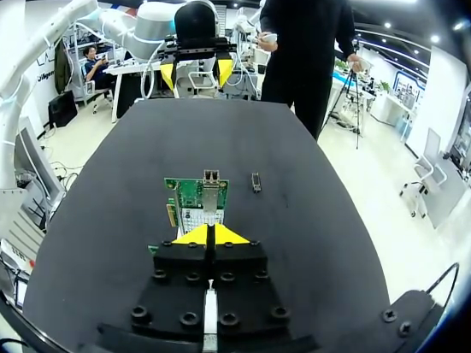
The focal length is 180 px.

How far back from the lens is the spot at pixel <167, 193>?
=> 13.3 inches
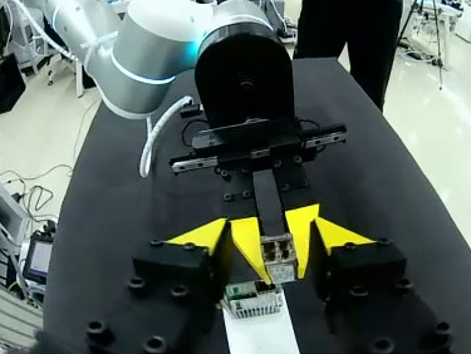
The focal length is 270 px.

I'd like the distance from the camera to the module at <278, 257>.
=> 4.5 inches
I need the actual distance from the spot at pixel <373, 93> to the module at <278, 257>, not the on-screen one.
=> 40.1 inches
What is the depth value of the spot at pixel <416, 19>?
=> 97.2 inches
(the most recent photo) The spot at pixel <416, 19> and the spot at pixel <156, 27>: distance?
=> 150.5 inches
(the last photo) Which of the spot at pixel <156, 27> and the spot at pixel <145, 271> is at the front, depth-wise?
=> The spot at pixel <145, 271>
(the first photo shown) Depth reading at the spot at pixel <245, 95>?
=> 96.0 inches
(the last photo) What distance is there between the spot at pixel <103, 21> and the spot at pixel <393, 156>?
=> 21.8 inches
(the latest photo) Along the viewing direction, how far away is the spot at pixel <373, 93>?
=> 35.8 inches
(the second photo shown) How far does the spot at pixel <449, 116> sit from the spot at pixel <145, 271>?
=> 92.6 inches
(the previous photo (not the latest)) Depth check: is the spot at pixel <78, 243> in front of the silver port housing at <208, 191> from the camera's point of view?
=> Nope
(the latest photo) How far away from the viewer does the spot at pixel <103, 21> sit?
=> 12.6 inches
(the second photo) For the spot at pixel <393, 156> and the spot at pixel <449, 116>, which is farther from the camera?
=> The spot at pixel <449, 116>
